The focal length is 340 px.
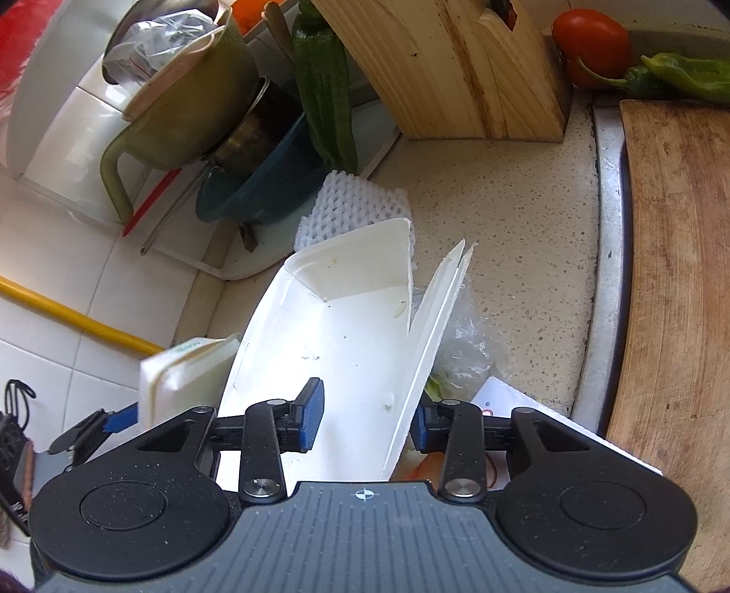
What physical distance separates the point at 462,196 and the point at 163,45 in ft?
0.930

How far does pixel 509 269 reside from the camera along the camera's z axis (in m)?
0.195

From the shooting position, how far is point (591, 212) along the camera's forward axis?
0.559 feet

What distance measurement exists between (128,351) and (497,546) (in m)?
0.463

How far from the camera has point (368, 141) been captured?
1.059ft

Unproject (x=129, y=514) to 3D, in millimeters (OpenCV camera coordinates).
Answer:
(-40, 35, 41)

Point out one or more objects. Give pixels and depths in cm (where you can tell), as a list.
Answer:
- open white foam tray (346, 329): 17.6 cm
- tomato (591, 41)
- cutting board (675, 283)
- crumpled clear bag (470, 337)
- wooden knife block (456, 68): 18.3 cm
- white foam net (351, 205)

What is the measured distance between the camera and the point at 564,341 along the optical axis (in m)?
0.160

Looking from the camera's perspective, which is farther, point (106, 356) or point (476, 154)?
point (106, 356)

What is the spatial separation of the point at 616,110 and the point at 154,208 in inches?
18.41

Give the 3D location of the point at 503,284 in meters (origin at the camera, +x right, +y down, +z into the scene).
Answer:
(0.084, -0.014, 0.195)

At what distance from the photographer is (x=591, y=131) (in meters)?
0.181

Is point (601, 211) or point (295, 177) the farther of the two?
point (295, 177)

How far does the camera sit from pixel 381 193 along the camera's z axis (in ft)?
0.865

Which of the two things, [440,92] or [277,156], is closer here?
[440,92]

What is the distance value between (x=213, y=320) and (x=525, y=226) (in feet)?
1.277

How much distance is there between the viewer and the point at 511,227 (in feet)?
0.671

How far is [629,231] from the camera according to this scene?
14.5cm
